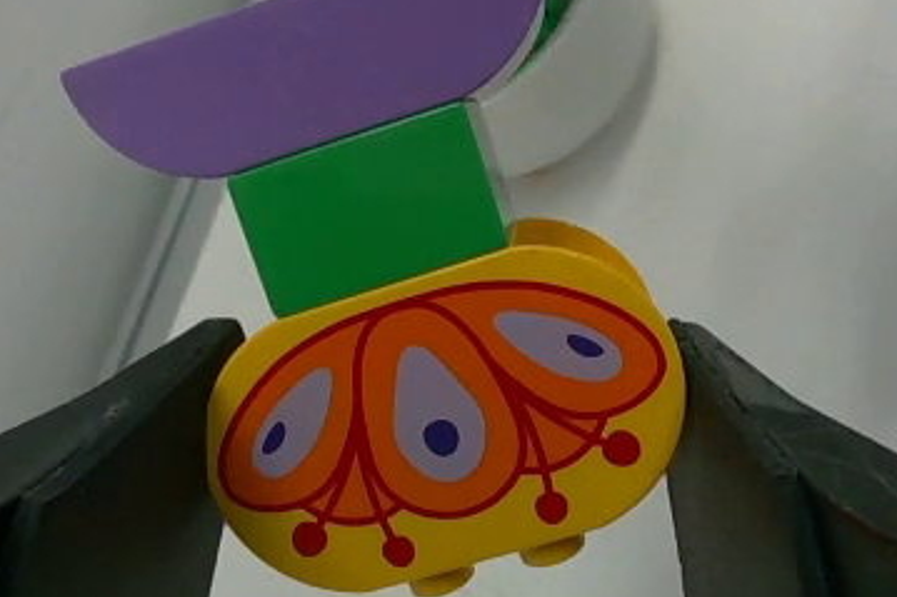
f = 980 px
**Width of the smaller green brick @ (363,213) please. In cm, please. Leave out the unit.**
1.8

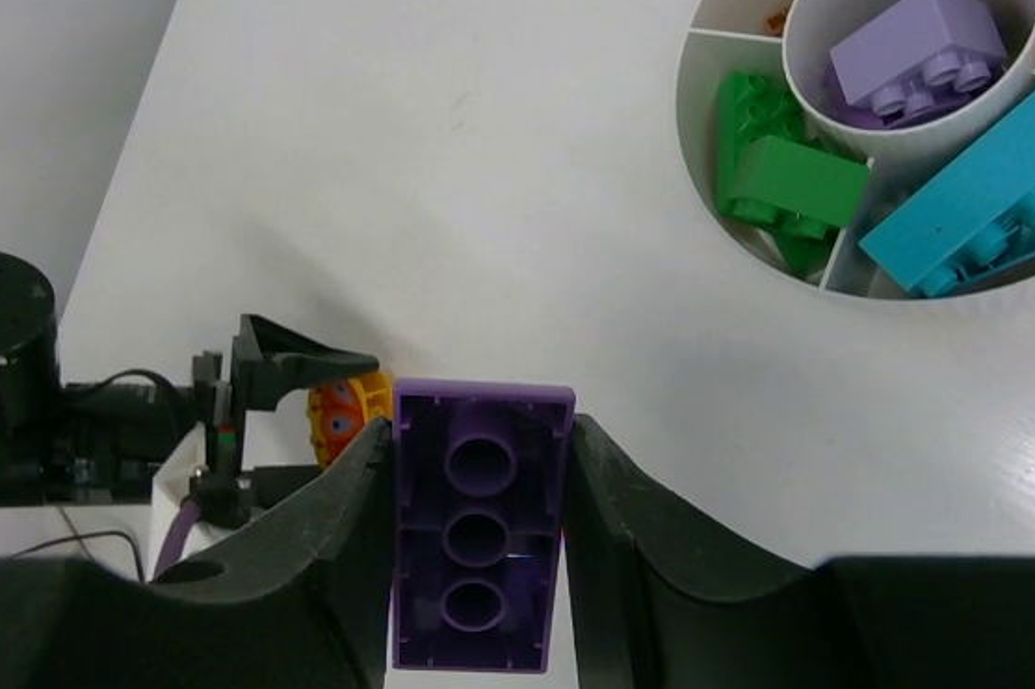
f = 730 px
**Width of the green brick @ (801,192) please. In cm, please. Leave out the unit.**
3.7

